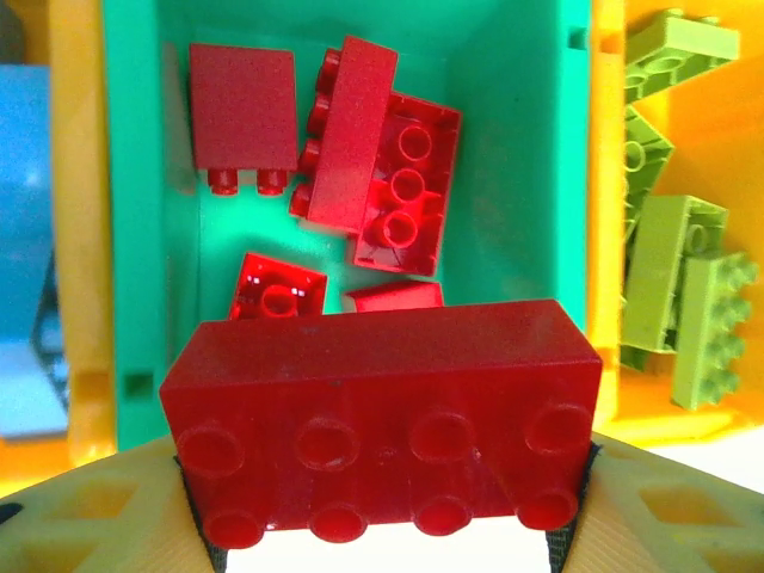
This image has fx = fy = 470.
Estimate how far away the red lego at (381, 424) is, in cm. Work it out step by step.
True span ≈ 6.1 cm
Endpoints: (173, 437), (593, 412)
Apparent span = √((593 - 173)² + (437 - 412)²) = 421 px
Depth = focal length · true span / apparent span = 470 · 6.1 / 421 = 6.8 cm
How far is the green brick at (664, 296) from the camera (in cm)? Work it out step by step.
True span ≈ 6.3 cm
Endpoints: (651, 351), (689, 196)
Apparent span = √((689 - 651)² + (351 - 196)²) = 160 px
Depth = focal length · true span / apparent span = 470 · 6.3 / 160 = 18.5 cm
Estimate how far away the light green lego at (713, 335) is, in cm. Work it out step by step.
True span ≈ 5.8 cm
Endpoints: (705, 401), (723, 257)
Apparent span = √((723 - 705)² + (401 - 257)²) = 145 px
Depth = focal length · true span / apparent span = 470 · 5.8 / 145 = 18.8 cm
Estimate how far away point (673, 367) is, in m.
0.20
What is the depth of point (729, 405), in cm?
20.1
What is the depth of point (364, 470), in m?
0.07
